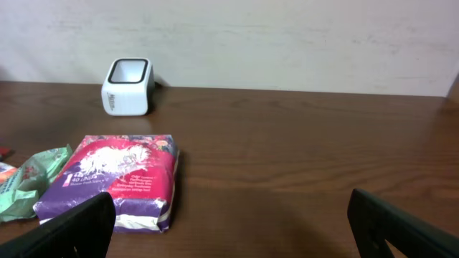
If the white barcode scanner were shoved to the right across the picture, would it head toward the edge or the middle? the middle
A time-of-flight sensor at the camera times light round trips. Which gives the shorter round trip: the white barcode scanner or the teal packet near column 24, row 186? the teal packet
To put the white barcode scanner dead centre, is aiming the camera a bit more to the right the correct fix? no
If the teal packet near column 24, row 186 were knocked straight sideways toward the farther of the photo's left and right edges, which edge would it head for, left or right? right
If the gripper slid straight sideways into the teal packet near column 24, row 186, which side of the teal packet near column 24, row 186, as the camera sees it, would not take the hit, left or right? left
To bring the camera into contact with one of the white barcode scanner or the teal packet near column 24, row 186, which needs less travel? the teal packet
